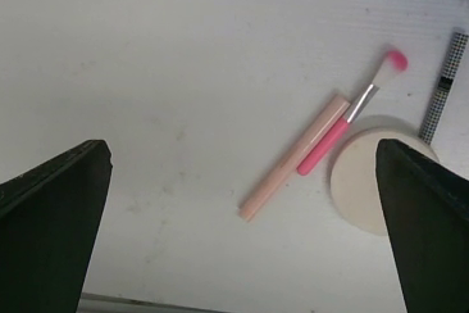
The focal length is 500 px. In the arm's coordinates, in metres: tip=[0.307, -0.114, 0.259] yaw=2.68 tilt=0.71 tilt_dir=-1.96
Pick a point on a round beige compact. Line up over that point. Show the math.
Round beige compact: at (353, 180)
Spot straight below the gripper: (271, 57)
Offset right in the picture ≈ 0.065 m
Offset up in the picture ≈ -0.099 m
Picture right, in the arm's axes = (cos(yaw), sin(yaw)) = (cos(2.68), sin(2.68)) = (-0.895, 0.445)
Picture up, in the arm's axes = (-sin(yaw), cos(yaw)) = (-0.445, -0.895)
Move = offset right * picture right + offset up * picture up = 0.065 * (-0.895, 0.445) + (-0.099) * (-0.445, -0.895) = (-0.014, 0.118) m
New position = tip + move = (0.307, -0.114) + (-0.014, 0.118) = (0.293, 0.004) m
Length of the move = sqrt((-0.014)^2 + 0.118^2) = 0.119 m
Lined up already (within 0.02 m)? 0.119 >= 0.02, so no
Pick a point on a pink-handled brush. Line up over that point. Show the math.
Pink-handled brush: at (396, 62)
Spot straight below the gripper: (271, 57)
Offset right in the picture ≈ 0.096 m
Offset up in the picture ≈ -0.004 m
Picture right, in the arm's axes = (cos(yaw), sin(yaw)) = (cos(2.68), sin(2.68)) = (-0.895, 0.445)
Picture up, in the arm's axes = (-sin(yaw), cos(yaw)) = (-0.445, -0.895)
Move = offset right * picture right + offset up * picture up = 0.096 * (-0.895, 0.445) + (-0.004) * (-0.445, -0.895) = (-0.084, 0.046) m
New position = tip + move = (0.307, -0.114) + (-0.084, 0.046) = (0.223, -0.068) m
Length of the move = sqrt((-0.084)^2 + 0.046^2) = 0.096 m
Lined up already (within 0.02 m)? 0.096 >= 0.02, so no
